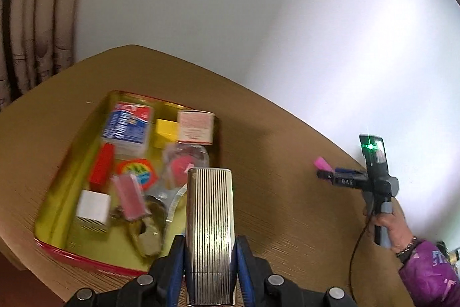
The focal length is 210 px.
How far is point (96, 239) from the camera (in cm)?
20.3
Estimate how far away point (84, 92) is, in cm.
32.6
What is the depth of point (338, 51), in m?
0.37
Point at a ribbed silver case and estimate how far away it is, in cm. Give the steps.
Pixel: (210, 234)
Endpoints: (186, 237), (234, 237)
Size in the image = 234 − 186 = 48 px
Actual size ≈ 2.7 cm
Distance from the camera = focal length × actual size / size in the image = 210 × 2.7 / 48 = 11.8 cm
